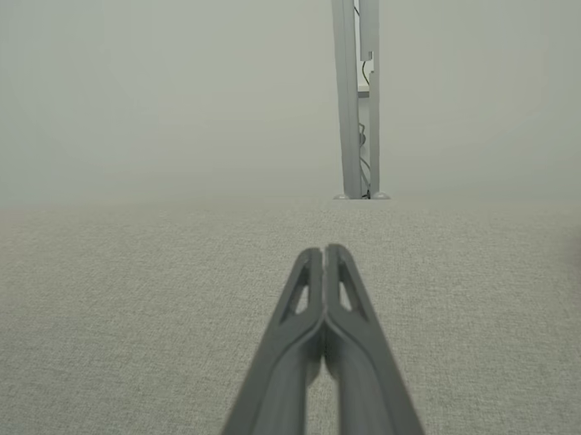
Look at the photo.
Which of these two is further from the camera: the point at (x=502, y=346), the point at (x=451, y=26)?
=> the point at (x=451, y=26)
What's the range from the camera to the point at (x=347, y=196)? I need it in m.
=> 0.775 m
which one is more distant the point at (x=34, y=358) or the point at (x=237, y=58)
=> the point at (x=237, y=58)
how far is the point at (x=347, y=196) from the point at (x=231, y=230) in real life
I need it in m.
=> 0.375 m
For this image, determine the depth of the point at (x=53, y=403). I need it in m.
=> 0.254 m
